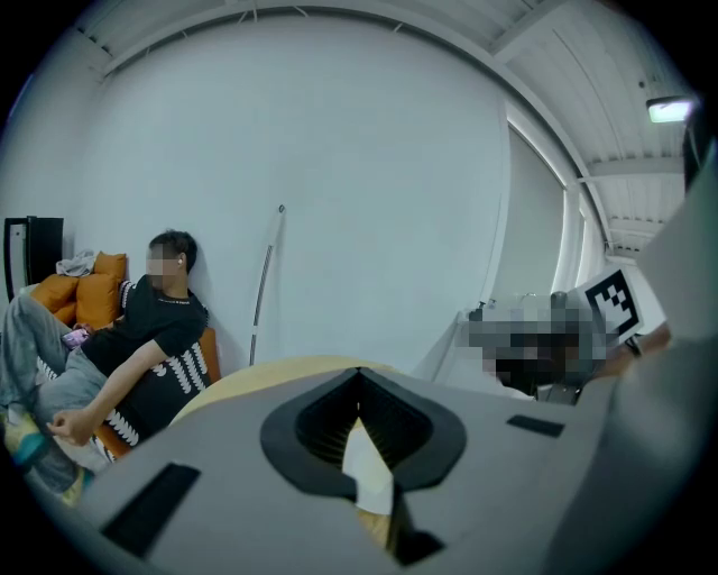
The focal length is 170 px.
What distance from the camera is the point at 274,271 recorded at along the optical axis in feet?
2.24

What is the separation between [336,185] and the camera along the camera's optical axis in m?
0.65

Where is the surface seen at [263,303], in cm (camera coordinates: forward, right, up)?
(70.4, -43.5, -7.7)

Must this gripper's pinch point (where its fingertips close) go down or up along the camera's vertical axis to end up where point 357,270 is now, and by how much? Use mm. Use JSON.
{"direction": "up", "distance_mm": 127}

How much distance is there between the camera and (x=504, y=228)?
83.4 cm

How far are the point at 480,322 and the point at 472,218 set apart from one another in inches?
22.20

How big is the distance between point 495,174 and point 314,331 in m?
1.37

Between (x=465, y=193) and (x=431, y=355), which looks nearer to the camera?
(x=465, y=193)

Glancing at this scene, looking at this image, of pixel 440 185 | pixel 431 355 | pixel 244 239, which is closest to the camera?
pixel 244 239

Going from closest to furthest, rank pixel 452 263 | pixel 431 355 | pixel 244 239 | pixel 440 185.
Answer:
pixel 244 239, pixel 440 185, pixel 452 263, pixel 431 355

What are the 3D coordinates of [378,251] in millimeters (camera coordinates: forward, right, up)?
(738, 86, 159)

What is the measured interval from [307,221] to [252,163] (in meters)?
0.37

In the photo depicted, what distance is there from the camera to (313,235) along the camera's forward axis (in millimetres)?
679

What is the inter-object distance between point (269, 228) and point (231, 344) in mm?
610

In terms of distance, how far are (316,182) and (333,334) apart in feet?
2.25

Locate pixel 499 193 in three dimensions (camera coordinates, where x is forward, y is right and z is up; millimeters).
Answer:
(778, 857, 568)

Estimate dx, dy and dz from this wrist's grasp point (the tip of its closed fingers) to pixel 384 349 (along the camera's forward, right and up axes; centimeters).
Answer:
(75.0, 12.4, -28.1)

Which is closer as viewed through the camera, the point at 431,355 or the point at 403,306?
the point at 403,306

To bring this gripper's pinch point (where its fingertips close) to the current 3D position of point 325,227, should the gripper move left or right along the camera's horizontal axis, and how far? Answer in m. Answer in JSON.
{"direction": "left", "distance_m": 0.148}

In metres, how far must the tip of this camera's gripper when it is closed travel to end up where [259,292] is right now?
0.67

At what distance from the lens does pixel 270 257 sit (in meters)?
0.67

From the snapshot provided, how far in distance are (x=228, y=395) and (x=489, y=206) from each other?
1328 mm

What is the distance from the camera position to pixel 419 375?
949 millimetres

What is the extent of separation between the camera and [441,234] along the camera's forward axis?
77.0cm

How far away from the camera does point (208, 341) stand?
0.62 m

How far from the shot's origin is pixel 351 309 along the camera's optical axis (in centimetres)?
77.8
